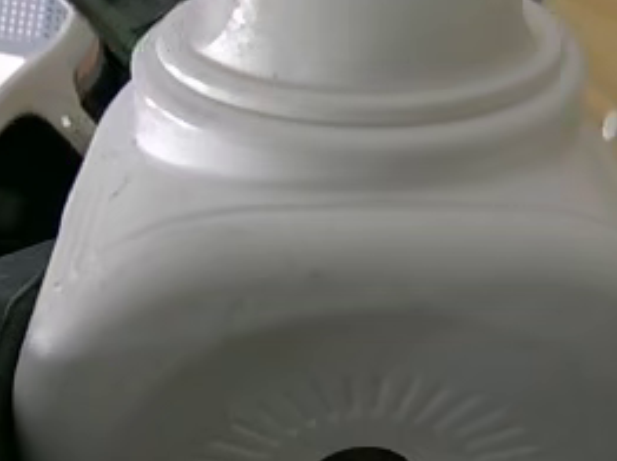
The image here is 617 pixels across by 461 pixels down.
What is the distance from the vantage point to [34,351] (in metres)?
0.068

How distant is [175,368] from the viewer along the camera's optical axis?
0.066 meters

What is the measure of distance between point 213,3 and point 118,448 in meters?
0.037

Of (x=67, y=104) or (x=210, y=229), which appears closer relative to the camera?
(x=210, y=229)

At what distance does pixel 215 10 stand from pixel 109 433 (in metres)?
0.035

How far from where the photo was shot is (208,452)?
0.233ft

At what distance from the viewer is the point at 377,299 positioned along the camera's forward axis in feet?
0.211

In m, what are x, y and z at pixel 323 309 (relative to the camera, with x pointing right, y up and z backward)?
(0.001, -0.005, -0.064)

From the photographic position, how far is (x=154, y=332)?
64mm

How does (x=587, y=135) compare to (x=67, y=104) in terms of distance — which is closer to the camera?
(x=587, y=135)

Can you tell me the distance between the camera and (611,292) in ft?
0.216

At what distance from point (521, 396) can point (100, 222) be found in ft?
0.113

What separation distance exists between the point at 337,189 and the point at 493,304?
0.044ft

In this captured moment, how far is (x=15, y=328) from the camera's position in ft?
0.247

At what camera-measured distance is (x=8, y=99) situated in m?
0.200

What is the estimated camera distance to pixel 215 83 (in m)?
0.069

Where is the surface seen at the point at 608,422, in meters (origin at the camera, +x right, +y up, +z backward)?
(0.022, -0.014, -0.071)

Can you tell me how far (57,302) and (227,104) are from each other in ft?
0.063

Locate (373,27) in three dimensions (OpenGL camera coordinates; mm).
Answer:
(5, 15, -65)

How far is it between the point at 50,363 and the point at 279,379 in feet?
0.054
